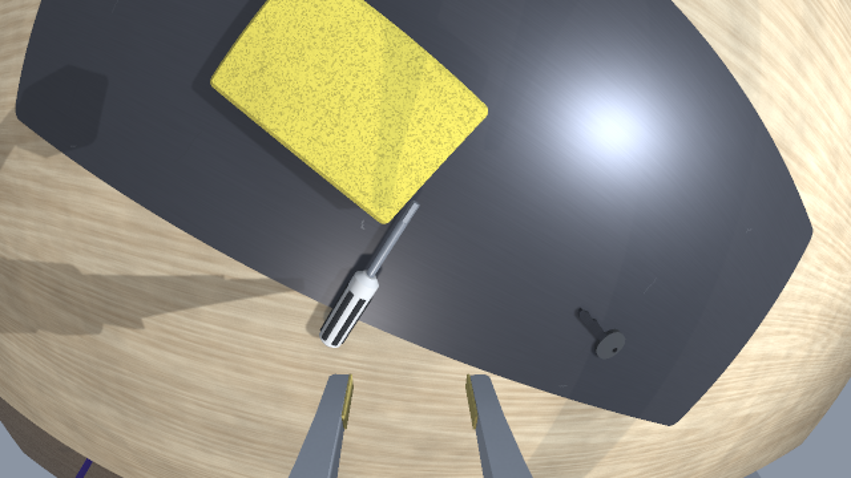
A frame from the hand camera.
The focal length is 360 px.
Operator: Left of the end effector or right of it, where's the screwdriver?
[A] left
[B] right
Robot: A
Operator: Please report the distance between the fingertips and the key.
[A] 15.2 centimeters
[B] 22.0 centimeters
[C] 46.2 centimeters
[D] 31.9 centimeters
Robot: A
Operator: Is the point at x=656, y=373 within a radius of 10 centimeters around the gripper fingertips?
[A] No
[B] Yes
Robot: A
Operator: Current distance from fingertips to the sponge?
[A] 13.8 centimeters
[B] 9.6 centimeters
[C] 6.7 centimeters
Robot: B
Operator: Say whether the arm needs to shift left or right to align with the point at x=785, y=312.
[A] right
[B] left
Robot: A
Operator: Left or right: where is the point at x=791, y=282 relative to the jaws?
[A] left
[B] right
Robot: B
